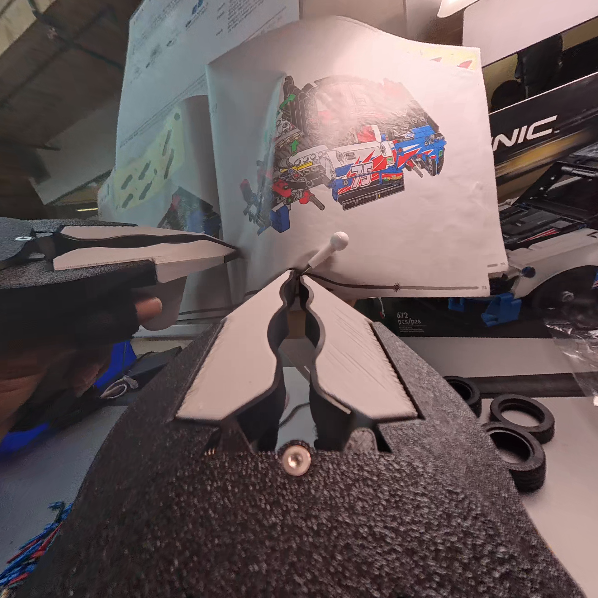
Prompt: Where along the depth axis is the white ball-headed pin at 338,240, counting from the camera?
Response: 14.3 centimetres

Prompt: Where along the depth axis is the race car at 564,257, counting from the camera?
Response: 26.2 centimetres

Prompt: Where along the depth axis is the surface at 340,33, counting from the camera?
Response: 17.1 centimetres

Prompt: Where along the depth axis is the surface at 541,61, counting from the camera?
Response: 23.2 centimetres

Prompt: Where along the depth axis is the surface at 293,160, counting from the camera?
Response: 16.1 centimetres

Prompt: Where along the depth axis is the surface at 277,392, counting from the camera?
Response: 7.1 centimetres

